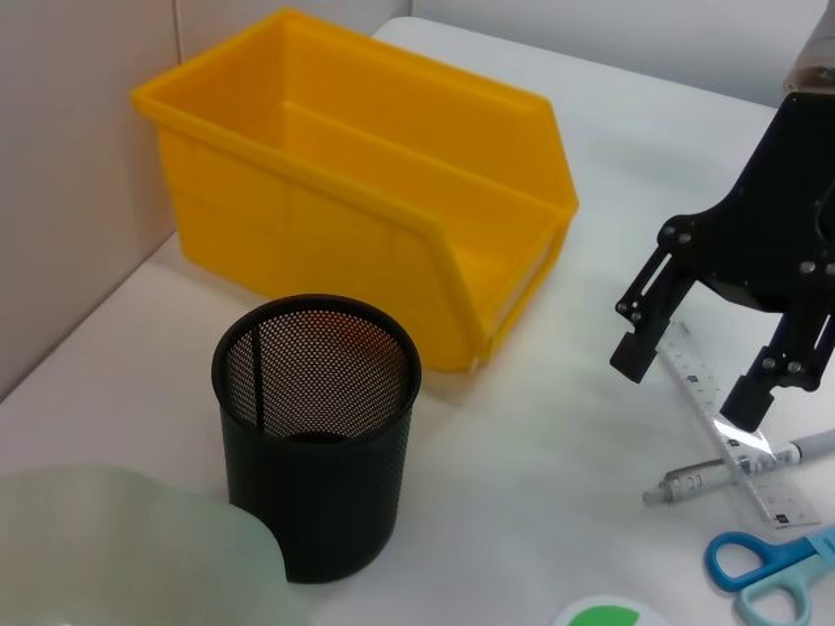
Give your best guess for how wide the trash can at (x=317, y=502) is.
Options: 1.8 centimetres | 7.3 centimetres | 2.9 centimetres | 4.6 centimetres
7.3 centimetres

Please estimate the real-world length of the trash can at (x=317, y=502), taking its longest visible dimension.
Options: 4.3 centimetres | 12.8 centimetres | 7.4 centimetres
12.8 centimetres

